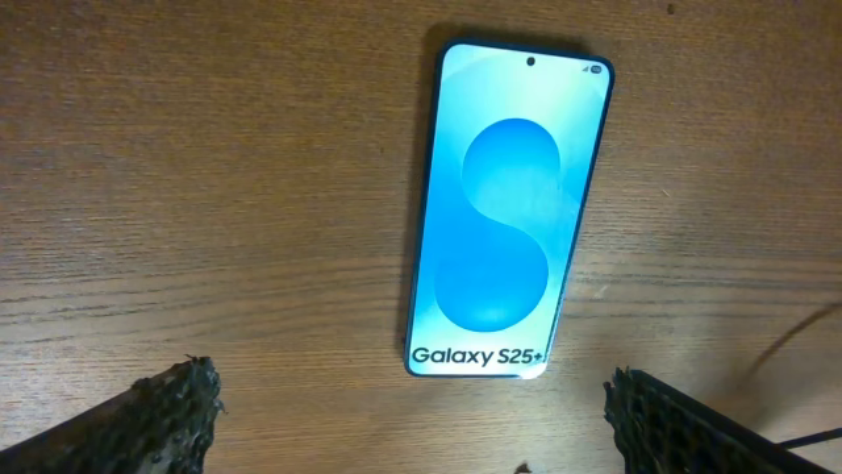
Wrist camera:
the phone measured length (centimetres): 15.6
measured depth of the phone (centimetres): 17.7
the phone width (real) (centimetres): 7.4
